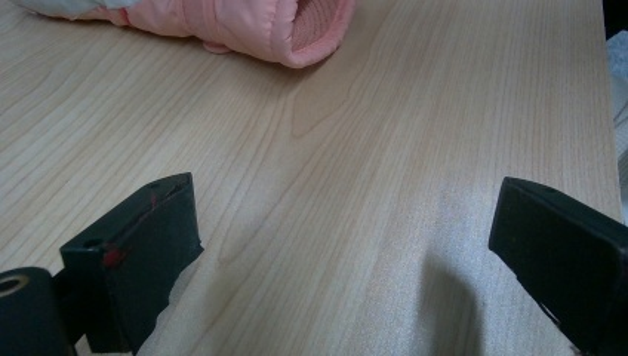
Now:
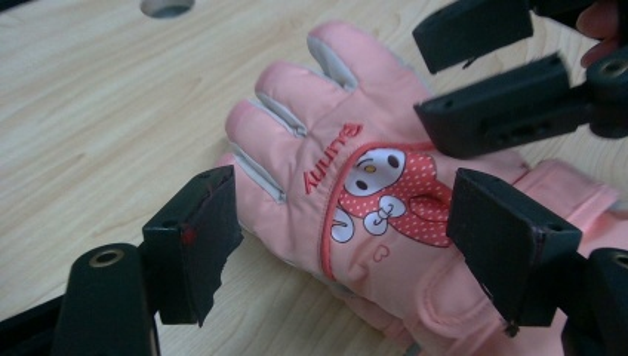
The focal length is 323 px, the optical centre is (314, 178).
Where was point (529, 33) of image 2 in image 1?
moved
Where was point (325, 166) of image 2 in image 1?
out of view
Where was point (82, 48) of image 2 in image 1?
out of view
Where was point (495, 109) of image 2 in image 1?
moved
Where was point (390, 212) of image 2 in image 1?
out of view
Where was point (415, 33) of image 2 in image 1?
moved
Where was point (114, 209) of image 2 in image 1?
out of view
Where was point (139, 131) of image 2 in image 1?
out of view
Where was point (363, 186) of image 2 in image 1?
out of view
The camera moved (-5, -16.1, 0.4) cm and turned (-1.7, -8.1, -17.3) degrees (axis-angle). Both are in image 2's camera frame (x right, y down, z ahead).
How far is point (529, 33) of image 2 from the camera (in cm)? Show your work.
Same point in image 1: it moved, so can't triangulate
Depth ≈ 12.2 cm
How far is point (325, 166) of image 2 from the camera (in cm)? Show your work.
Same point in image 1: out of view, so can't triangulate
Depth ≈ 11.3 cm
